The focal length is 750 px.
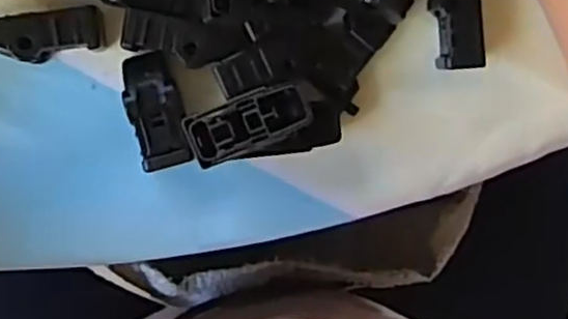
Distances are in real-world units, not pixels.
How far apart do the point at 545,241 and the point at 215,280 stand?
0.854 ft

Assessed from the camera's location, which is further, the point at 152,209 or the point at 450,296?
the point at 450,296

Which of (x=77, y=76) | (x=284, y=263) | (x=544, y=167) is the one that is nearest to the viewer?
(x=77, y=76)

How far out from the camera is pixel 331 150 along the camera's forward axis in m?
0.335

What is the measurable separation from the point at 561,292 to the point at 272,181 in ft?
1.142

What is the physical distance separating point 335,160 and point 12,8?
0.500 feet

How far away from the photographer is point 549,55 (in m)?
0.327

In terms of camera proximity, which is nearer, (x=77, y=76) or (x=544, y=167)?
(x=77, y=76)

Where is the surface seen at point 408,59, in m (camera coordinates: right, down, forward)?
(0.056, -0.045, 0.332)

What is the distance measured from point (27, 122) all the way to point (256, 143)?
103 mm

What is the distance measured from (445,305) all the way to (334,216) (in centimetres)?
30.9

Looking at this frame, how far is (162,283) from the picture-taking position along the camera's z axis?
494 millimetres

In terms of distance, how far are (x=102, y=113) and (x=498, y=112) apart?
0.175 meters

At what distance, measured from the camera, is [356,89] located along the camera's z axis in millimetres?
325

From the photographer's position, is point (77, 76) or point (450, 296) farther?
point (450, 296)

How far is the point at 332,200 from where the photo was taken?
1.102ft

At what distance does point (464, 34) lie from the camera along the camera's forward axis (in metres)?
0.312

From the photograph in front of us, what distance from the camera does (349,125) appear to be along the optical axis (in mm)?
335

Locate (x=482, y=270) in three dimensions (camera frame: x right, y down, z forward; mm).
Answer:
(158, 89, 596)

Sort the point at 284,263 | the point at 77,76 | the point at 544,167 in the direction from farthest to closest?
the point at 544,167 > the point at 284,263 > the point at 77,76

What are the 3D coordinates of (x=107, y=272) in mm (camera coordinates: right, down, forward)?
(-115, 74, 499)

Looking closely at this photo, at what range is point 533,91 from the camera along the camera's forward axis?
0.332 m

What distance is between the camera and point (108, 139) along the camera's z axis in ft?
1.070
